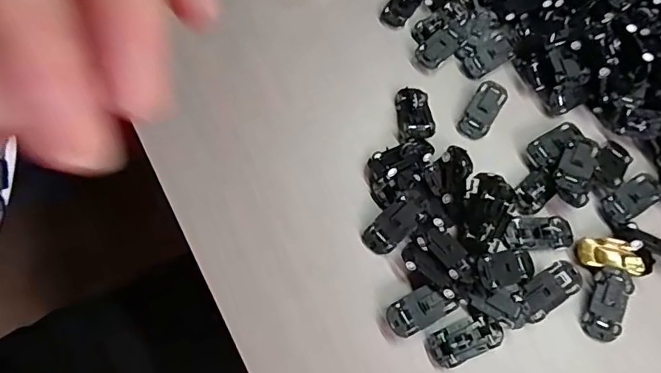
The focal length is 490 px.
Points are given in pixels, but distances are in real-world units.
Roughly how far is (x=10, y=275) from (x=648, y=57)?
1228 mm

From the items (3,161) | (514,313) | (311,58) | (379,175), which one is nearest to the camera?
(3,161)

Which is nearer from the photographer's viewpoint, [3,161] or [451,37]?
[3,161]

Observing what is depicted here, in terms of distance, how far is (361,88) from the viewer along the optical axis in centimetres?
50.6

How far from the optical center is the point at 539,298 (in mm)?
432

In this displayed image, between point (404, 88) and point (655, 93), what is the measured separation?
0.26 metres

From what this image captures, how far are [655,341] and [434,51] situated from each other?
33.8 centimetres

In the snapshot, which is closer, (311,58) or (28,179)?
(311,58)

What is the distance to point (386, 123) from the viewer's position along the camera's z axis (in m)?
0.49

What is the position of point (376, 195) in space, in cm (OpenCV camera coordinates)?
(4.3, 0.9, 45.8)

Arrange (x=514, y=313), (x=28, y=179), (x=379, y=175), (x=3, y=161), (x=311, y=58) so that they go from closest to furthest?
(x=3, y=161) → (x=514, y=313) → (x=379, y=175) → (x=311, y=58) → (x=28, y=179)

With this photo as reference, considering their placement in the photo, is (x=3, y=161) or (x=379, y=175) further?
(x=379, y=175)

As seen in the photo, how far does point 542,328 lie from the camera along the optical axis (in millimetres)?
435

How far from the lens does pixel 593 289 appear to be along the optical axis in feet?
1.45

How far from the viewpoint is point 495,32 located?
1.753 feet

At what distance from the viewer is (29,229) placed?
1.08m

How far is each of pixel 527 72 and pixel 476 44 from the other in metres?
0.06

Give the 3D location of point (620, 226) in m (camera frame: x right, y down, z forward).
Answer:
(0.276, 0.038, 0.470)

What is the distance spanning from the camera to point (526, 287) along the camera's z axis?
1.426 feet

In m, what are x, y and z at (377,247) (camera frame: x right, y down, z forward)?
(0.043, 0.054, 0.440)

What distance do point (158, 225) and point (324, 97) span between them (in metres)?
0.82

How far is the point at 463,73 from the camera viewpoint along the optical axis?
0.53 metres

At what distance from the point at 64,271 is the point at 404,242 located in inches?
38.56
